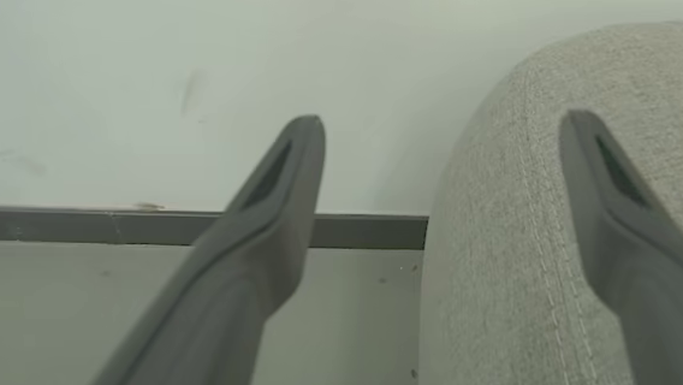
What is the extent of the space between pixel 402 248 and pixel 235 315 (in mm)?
513

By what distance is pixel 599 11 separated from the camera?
1.238 feet

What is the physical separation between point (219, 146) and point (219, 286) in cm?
44.7

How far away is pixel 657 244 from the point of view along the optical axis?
0.076 metres

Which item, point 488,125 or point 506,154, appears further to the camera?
point 488,125

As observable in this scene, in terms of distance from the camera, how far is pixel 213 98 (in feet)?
1.558

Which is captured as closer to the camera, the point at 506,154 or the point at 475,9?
the point at 506,154

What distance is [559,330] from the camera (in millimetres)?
172

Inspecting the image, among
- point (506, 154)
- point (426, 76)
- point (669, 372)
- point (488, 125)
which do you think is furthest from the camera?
point (426, 76)

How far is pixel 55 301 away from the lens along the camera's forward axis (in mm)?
579

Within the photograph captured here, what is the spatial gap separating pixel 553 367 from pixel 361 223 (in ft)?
1.308

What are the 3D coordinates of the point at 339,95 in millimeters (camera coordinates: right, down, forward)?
(-2, -74, 458)

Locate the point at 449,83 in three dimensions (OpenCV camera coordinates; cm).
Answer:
(8.0, -8.0, 43.7)

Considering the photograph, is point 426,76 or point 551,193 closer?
point 551,193

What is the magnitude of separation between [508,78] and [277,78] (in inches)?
8.75

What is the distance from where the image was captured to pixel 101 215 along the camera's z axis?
0.593 m

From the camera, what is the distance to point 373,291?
56.0 cm

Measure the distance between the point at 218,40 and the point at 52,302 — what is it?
30.1 centimetres

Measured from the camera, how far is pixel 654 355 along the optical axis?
0.230 ft

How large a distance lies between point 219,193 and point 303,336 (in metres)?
0.145

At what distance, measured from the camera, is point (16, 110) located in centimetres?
50.7

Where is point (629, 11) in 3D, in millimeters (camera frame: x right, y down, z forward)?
(193, -120, 374)

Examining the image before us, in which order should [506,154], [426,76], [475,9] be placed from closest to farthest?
1. [506,154]
2. [475,9]
3. [426,76]
